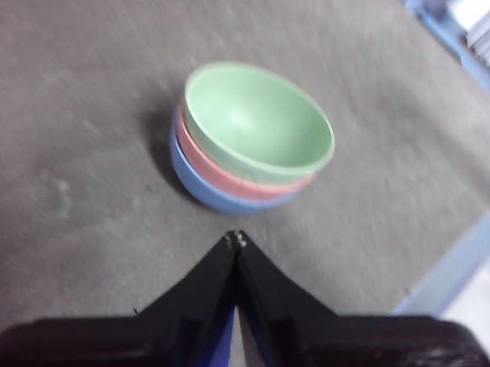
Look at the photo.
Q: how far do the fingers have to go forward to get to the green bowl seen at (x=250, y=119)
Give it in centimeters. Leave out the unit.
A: 33.6
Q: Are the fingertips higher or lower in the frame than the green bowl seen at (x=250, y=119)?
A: lower
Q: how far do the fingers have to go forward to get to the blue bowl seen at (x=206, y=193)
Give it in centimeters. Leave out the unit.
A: 20.8
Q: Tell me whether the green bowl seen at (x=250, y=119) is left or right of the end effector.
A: right
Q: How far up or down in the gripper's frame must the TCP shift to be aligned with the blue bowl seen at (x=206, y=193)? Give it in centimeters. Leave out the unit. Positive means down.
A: 7.2
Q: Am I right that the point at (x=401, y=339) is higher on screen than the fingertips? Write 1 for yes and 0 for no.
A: 0
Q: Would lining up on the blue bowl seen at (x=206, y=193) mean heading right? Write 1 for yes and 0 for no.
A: 0
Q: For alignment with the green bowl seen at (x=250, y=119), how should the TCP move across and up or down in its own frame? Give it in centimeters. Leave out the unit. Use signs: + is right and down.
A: 1.6, 3.4
